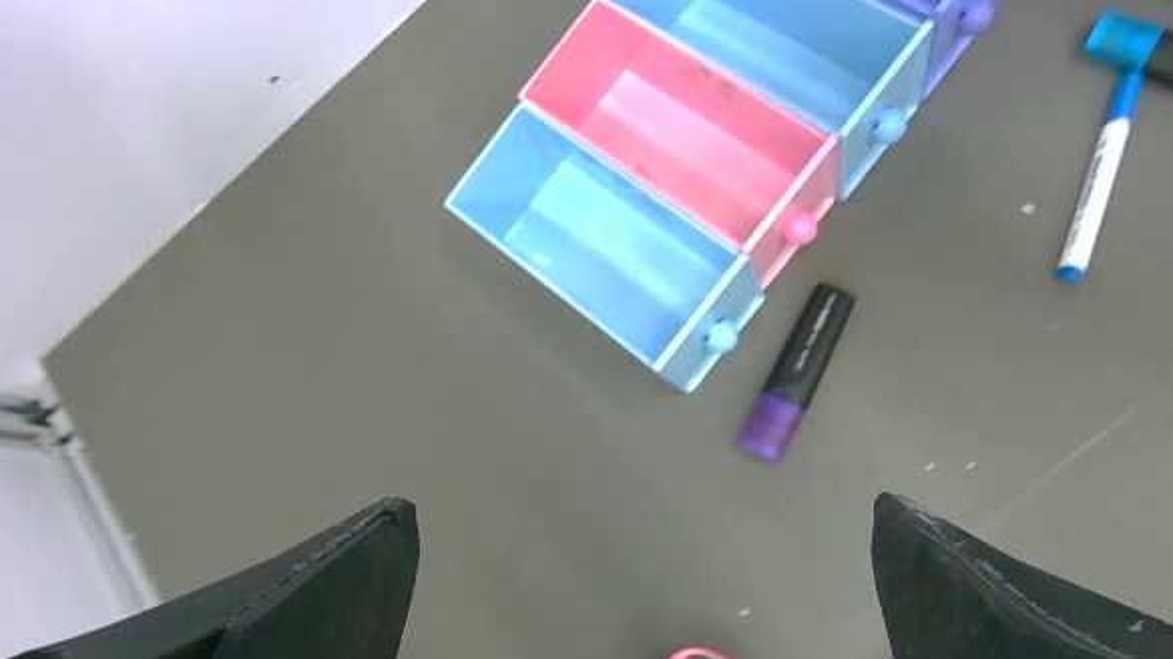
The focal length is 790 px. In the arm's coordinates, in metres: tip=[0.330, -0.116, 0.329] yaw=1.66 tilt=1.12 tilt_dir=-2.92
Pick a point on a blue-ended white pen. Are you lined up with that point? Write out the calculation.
Blue-ended white pen: at (1091, 207)
Going straight down, the gripper lands at: (785, 572)
Gap right in the picture ≈ 0.174 m
Gap up in the picture ≈ 0.192 m
Picture right, in the arm's axes = (cos(yaw), sin(yaw)) = (cos(1.66), sin(1.66)) = (-0.089, 0.996)
Picture up, in the arm's axes = (-sin(yaw), cos(yaw)) = (-0.996, -0.089)
Move = gap right * picture right + gap up * picture up = 0.174 * (-0.089, 0.996) + 0.192 * (-0.996, -0.089) = (-0.207, 0.156) m
Goal = tip + move = (0.330, -0.116) + (-0.207, 0.156) = (0.123, 0.040) m
Length of the move = sqrt((-0.207)^2 + 0.156^2) = 0.259 m
Lined up (within 0.02 m)? 0.259 >= 0.02, so no
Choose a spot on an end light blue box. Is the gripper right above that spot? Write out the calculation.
End light blue box: at (649, 278)
Going straight down, the gripper lands at: (785, 572)
Gap right in the picture ≈ -0.074 m
Gap up in the picture ≈ 0.178 m
Picture right, in the arm's axes = (cos(yaw), sin(yaw)) = (cos(1.66), sin(1.66)) = (-0.089, 0.996)
Picture up, in the arm's axes = (-sin(yaw), cos(yaw)) = (-0.996, -0.089)
Move = gap right * picture right + gap up * picture up = -0.074 * (-0.089, 0.996) + 0.178 * (-0.996, -0.089) = (-0.171, -0.090) m
Goal = tip + move = (0.330, -0.116) + (-0.171, -0.090) = (0.159, -0.206) m
Length of the move = sqrt((-0.171)^2 + (-0.090)^2) = 0.193 m
Lined up (within 0.02 m)? 0.193 >= 0.02, so no
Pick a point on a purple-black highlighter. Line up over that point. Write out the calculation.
Purple-black highlighter: at (770, 428)
Going straight down, the gripper lands at: (785, 572)
Gap right in the picture ≈ -0.004 m
Gap up in the picture ≈ 0.079 m
Picture right, in the arm's axes = (cos(yaw), sin(yaw)) = (cos(1.66), sin(1.66)) = (-0.089, 0.996)
Picture up, in the arm's axes = (-sin(yaw), cos(yaw)) = (-0.996, -0.089)
Move = gap right * picture right + gap up * picture up = -0.004 * (-0.089, 0.996) + 0.079 * (-0.996, -0.089) = (-0.078, -0.011) m
Goal = tip + move = (0.330, -0.116) + (-0.078, -0.011) = (0.252, -0.127) m
Length of the move = sqrt((-0.078)^2 + (-0.011)^2) = 0.079 m
Lined up already (within 0.02 m)? 0.079 >= 0.02, so no
